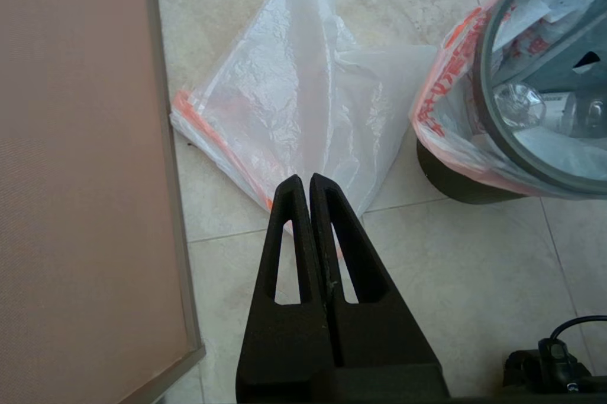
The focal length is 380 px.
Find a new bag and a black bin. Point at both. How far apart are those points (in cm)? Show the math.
New bag: pixel (298, 106), depth ≈ 65.1 cm
Black bin: pixel (452, 185), depth ≈ 60.5 cm
Gap across the image ≈ 28.1 cm
Depth gap = 65.1 - 60.5 = 4.6 cm
Total distance = √(gap across the image² + depth gap²) = √(28.1² + 4.6²) = 28.5 cm
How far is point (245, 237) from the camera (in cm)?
66.5
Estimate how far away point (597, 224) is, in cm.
63.0
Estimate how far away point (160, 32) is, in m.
0.77
